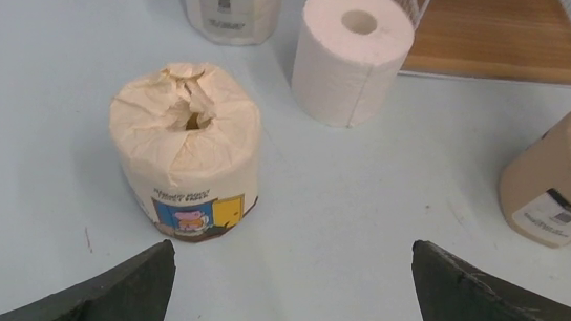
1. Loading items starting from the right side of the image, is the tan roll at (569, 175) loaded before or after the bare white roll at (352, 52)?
Before
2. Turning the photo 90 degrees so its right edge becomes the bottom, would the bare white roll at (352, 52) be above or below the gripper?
Below
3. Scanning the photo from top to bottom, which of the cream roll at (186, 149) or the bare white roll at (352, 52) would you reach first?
The bare white roll
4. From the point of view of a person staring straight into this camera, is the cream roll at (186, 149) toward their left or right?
Right
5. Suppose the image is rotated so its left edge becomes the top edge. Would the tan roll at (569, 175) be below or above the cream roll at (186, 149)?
Below
